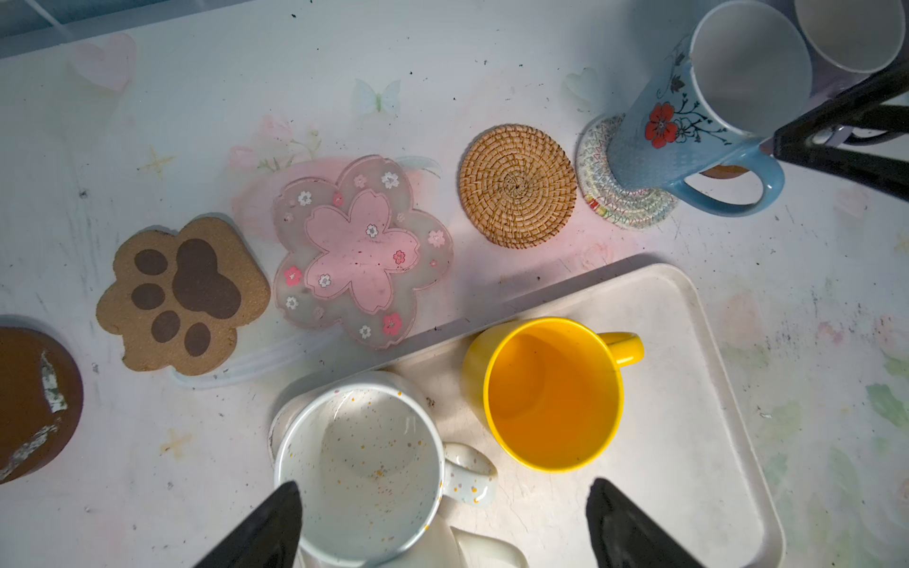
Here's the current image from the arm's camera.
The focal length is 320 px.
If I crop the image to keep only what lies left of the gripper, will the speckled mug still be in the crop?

yes

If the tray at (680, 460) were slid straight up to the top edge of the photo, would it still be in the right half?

yes

